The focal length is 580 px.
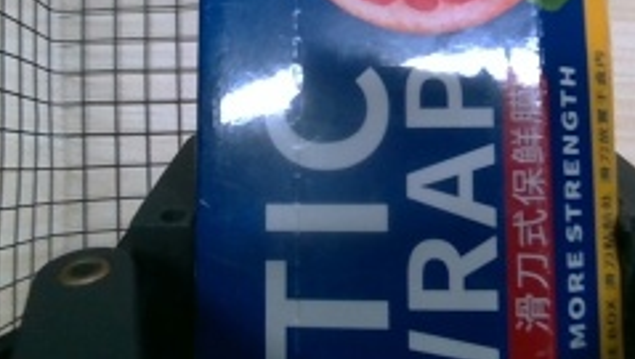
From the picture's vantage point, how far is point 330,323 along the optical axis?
0.071 meters

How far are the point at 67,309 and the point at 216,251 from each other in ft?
0.058

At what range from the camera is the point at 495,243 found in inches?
2.75

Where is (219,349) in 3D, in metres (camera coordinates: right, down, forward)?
(-0.012, 0.021, 0.073)

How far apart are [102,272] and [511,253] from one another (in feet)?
0.162

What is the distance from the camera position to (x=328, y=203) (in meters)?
0.071

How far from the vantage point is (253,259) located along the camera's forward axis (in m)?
0.072

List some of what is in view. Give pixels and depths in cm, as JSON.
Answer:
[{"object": "plastic wrap box", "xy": [394, 155], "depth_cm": 7.1}]

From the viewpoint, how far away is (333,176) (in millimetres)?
71

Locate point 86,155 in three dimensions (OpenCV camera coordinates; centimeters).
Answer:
(-9.5, -1.0, 23.9)

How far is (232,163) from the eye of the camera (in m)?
0.073

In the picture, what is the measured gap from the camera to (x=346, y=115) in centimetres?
7.1

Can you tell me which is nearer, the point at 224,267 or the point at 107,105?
the point at 224,267

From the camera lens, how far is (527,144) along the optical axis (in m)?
0.070

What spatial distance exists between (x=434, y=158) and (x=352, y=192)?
11 mm

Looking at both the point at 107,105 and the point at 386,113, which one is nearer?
the point at 386,113

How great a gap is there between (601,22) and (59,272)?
0.073 m
